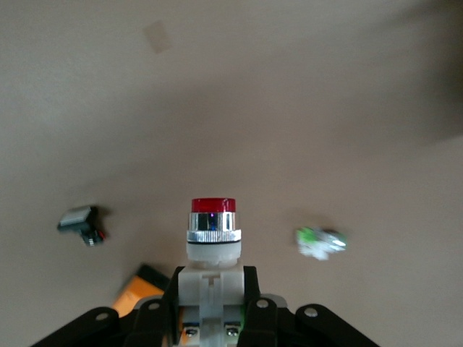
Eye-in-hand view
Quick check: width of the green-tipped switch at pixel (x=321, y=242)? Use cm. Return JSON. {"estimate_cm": 4.5}
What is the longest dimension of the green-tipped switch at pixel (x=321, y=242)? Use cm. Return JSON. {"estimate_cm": 7.0}
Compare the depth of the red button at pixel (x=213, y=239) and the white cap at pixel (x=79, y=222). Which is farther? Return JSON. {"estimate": "white cap"}
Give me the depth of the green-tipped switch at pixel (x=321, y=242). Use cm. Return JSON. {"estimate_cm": 39.4}
